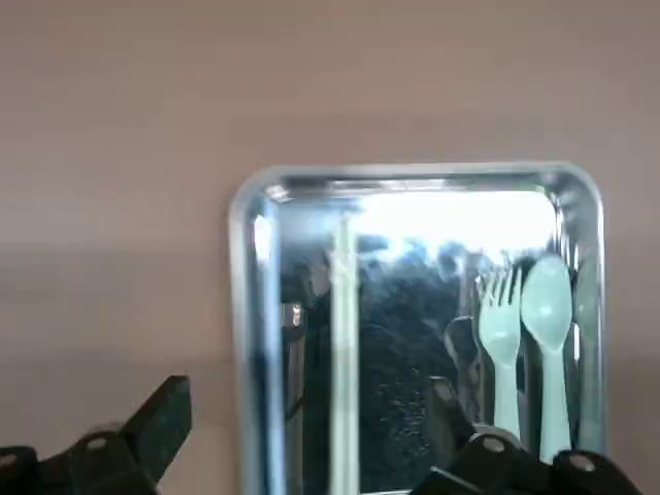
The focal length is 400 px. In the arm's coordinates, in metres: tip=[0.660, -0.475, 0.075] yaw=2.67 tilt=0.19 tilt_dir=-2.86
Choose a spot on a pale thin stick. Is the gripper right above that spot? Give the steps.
Pale thin stick: at (344, 443)
Spot straight below the gripper: (302, 342)
Offset right in the image ≈ 0.024 m
Offset up in the image ≈ -0.058 m
Image right, in the arm's axes = (cos(yaw), sin(yaw)) = (cos(2.67), sin(2.67)) = (-0.891, 0.454)
Image up, in the arm's axes = (-sin(yaw), cos(yaw)) = (-0.454, -0.891)
Move = offset right × image right + offset up × image up = 0.024 × (-0.891, 0.454) + (-0.058) × (-0.454, -0.891) = (0.005, 0.063) m
Target = tip + move = (0.660, -0.475) + (0.005, 0.063) = (0.665, -0.412) m
Distance to move = √(0.005² + 0.063²) = 0.063 m
Lined up (within 0.02 m)? 0.063 ≥ 0.02, so no
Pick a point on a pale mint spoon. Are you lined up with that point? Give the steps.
Pale mint spoon: at (547, 308)
Spot straight below the gripper: (302, 342)
Offset right in the image ≈ 0.144 m
Offset up in the image ≈ 0.016 m
Image right, in the arm's axes = (cos(yaw), sin(yaw)) = (cos(2.67), sin(2.67)) = (-0.891, 0.454)
Image up, in the arm's axes = (-sin(yaw), cos(yaw)) = (-0.454, -0.891)
Move = offset right × image right + offset up × image up = 0.144 × (-0.891, 0.454) + 0.016 × (-0.454, -0.891) = (-0.136, 0.051) m
Target = tip + move = (0.660, -0.475) + (-0.136, 0.051) = (0.524, -0.424) m
Distance to move = √((-0.136)² + 0.051²) = 0.145 m
Lined up (within 0.02 m)? 0.145 ≥ 0.02, so no
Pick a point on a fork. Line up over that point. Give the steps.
Fork: at (500, 309)
Spot straight below the gripper: (302, 342)
Offset right in the image ≈ 0.117 m
Offset up in the image ≈ 0.016 m
Image right, in the arm's axes = (cos(yaw), sin(yaw)) = (cos(2.67), sin(2.67)) = (-0.891, 0.454)
Image up, in the arm's axes = (-sin(yaw), cos(yaw)) = (-0.454, -0.891)
Move = offset right × image right + offset up × image up = 0.117 × (-0.891, 0.454) + 0.016 × (-0.454, -0.891) = (-0.112, 0.039) m
Target = tip + move = (0.660, -0.475) + (-0.112, 0.039) = (0.548, -0.436) m
Distance to move = √((-0.112)² + 0.039²) = 0.119 m
Already lined up (within 0.02 m)? 0.119 ≥ 0.02, so no
